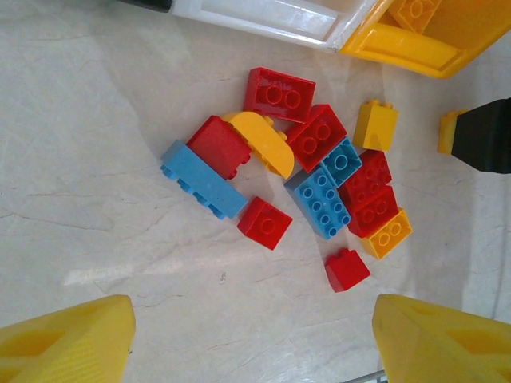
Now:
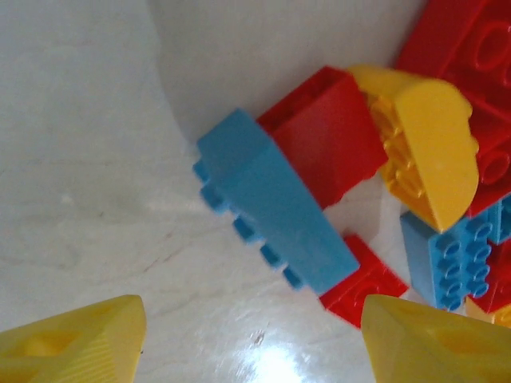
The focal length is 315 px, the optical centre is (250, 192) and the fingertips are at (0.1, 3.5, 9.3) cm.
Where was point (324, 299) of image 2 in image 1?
[240, 227]
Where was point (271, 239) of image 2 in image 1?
[197, 189]
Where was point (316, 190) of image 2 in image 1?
[219, 171]
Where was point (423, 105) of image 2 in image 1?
[244, 121]
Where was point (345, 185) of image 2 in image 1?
[234, 166]
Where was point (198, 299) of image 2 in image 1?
[178, 247]
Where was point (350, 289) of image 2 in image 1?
[254, 221]
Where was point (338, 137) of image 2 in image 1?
[222, 144]
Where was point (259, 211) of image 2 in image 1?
[187, 175]
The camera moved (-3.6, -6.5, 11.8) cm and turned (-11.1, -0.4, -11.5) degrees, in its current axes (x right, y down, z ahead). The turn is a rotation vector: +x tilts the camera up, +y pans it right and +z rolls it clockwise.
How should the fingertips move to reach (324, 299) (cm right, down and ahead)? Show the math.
In image 1: (240, 227)
Lens distortion: small
Corrected for the turn = (240, 227) rotated by (11.1, 0.4, 11.5) degrees = (242, 164)
Shift in y = 164 - 299 = -135 px
Pixels from centre = 164 - 192 = -28 px
Depth = (focal length * move down - pixels from centre * move ahead) / shift = (315 * (-6.5) - (-28) * 11.8) / (-135) = (-2047.5 - (-330.4)) / (-135) = -1717.1 / (-135) = 12.7 cm
Right of the camera = (x - centre x) * depth / focal length = (324 - 250) * 12.7 / 315 = 3.0 cm
Down from the camera = (y - centre y) * depth / focal length = (299 - 192) * 12.7 / 315 = 4.3 cm
From the fingertips = (right, down, depth) - fingertips = (3.0, 4.3, 12.7) - (0.1, 3.5, 9.3) = (2.9, 0.8, 3.4) cm
If I closed now, would that point be between the fingertips? no
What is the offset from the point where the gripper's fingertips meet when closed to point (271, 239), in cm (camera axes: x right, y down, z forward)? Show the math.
In image 1: (197, 189)
Lens distortion: small
Corrected for the turn = (197, 189) rotated by (11.1, 0.4, 11.5) degrees = (206, 117)
Shift in y = 117 - 239 = -122 px
Pixels from centre = 117 - 192 = -75 px
Depth = (focal length * move down - pixels from centre * move ahead) / shift = (315 * (-6.5) - (-75) * 11.8) / (-122) = (-2047.5 - (-885)) / (-122) = -1162.5 / (-122) = 9.5 cm
Right of the camera = (x - centre x) * depth / focal length = (271 - 250) * 9.5 / 315 = 0.6 cm
Down from the camera = (y - centre y) * depth / focal length = (239 - 192) * 9.5 / 315 = 1.4 cm
From the fingertips = (right, down, depth) - fingertips = (0.6, 1.4, 9.5) - (0.1, 3.5, 9.3) = (0.5, -2.1, 0.2) cm
If I closed now, would that point be between the fingertips? maybe
